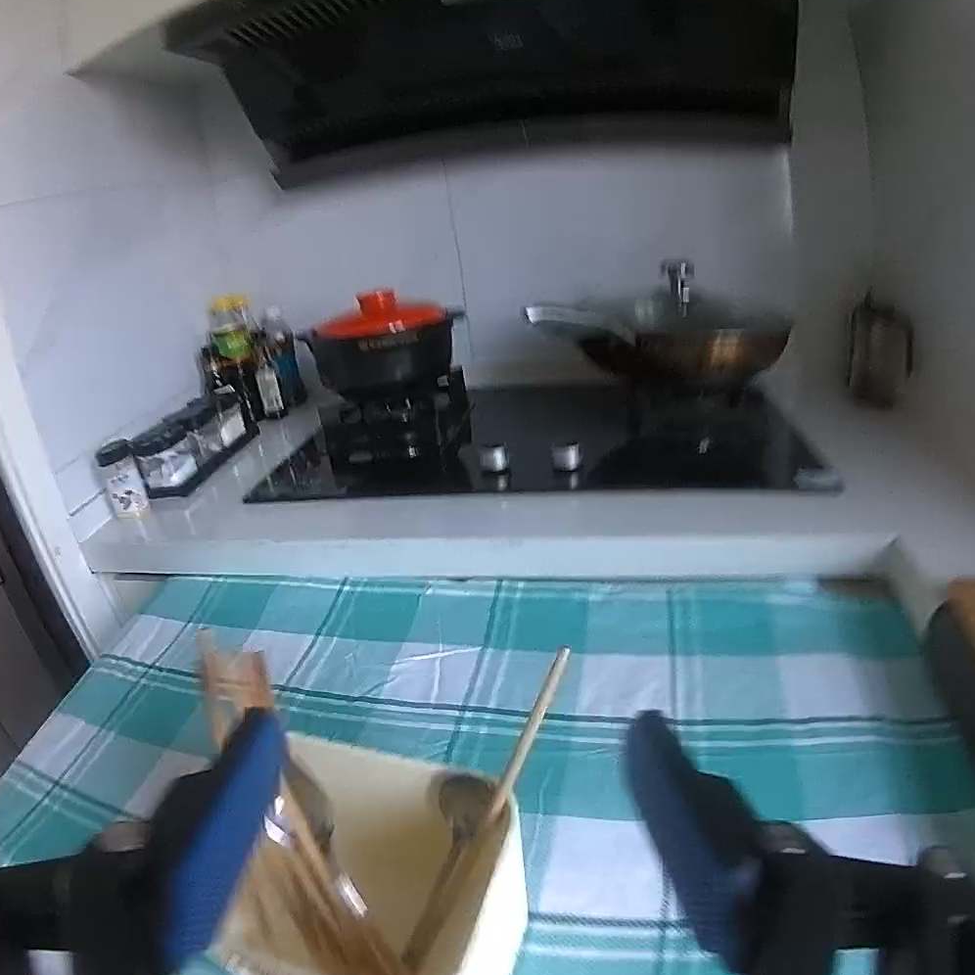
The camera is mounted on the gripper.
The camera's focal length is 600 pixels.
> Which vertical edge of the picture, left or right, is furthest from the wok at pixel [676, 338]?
left
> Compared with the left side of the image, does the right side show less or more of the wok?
more
